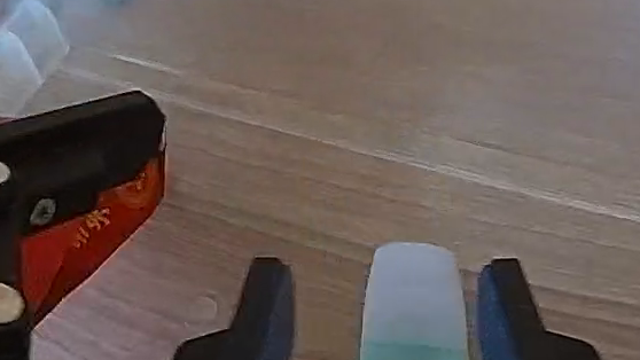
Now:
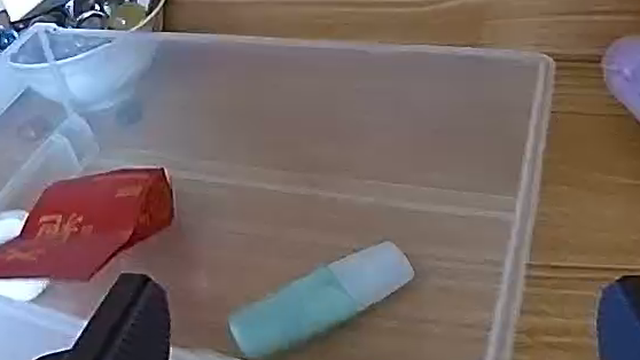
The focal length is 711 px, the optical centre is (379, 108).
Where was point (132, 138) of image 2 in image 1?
[118, 32]
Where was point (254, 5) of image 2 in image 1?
out of view
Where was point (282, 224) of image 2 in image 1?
[338, 210]
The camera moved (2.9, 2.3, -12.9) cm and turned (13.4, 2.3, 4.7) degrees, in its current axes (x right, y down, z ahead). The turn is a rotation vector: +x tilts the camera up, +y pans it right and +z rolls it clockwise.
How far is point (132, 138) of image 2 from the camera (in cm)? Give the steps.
In image 1: (118, 32)
Lens distortion: too large to triangulate
Depth by eye ≈ 36.1 cm
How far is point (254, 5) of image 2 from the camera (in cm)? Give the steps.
In image 1: out of view, so can't triangulate
Depth by eye ≈ 42.9 cm
